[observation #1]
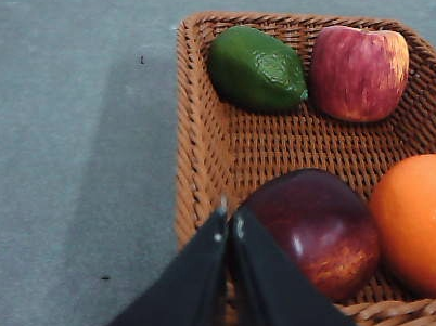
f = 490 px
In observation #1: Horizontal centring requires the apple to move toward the left.
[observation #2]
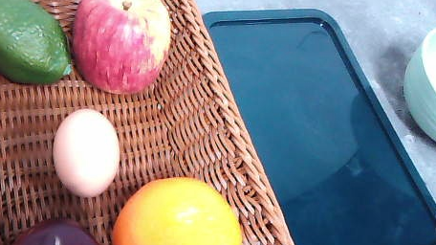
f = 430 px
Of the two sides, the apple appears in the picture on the left.
